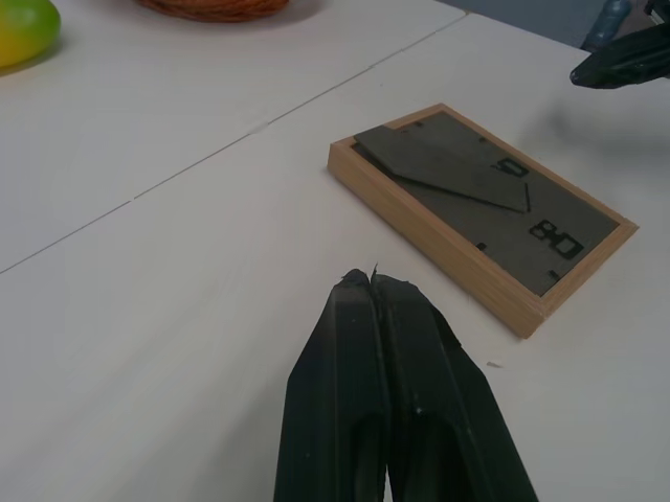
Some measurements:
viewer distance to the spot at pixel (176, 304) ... 202 millimeters
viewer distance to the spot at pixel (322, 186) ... 278 millimeters
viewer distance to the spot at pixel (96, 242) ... 220 millimeters
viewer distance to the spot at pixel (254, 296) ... 213 millimeters
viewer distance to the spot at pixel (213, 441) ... 165 millimeters
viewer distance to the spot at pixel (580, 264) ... 222 millimeters
